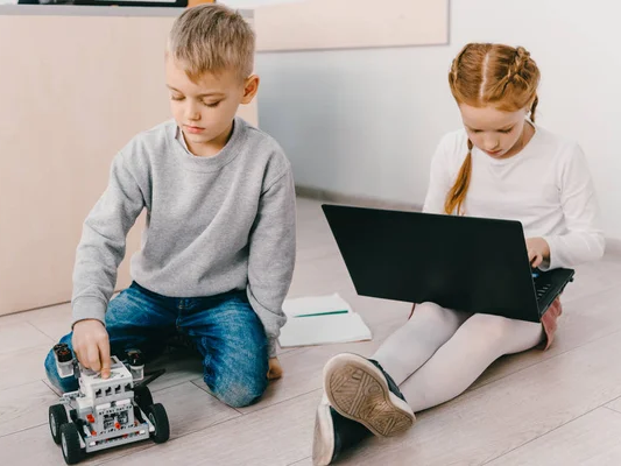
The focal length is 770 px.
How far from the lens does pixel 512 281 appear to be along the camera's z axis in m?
1.16

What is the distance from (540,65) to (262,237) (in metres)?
1.19

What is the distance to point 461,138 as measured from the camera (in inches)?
57.1

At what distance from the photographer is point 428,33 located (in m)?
2.36

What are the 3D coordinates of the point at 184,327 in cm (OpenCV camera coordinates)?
(-22, 16, 132)

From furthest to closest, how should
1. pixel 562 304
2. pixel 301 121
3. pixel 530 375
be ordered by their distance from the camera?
pixel 301 121 → pixel 562 304 → pixel 530 375

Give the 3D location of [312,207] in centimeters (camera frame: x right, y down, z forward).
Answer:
(1, -9, 281)

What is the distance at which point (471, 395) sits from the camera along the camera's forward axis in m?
1.24

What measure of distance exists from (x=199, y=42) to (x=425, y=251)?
1.53 ft

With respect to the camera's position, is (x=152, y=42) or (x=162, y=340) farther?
(x=152, y=42)

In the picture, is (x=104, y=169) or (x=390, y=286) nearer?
(x=390, y=286)

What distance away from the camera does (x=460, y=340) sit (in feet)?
4.10

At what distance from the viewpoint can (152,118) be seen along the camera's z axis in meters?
1.85

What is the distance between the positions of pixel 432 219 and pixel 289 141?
1999mm

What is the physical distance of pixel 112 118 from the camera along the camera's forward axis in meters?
1.79

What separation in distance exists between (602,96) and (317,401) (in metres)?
1.22

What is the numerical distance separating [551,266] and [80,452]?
81 centimetres

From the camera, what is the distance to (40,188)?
172 centimetres

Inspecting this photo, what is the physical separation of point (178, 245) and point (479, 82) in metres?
0.56

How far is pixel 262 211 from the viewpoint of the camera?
128 centimetres

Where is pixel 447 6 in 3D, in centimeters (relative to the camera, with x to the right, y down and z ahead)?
(41, -67, 228)

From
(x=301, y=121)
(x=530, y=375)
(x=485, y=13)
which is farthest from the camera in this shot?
(x=301, y=121)
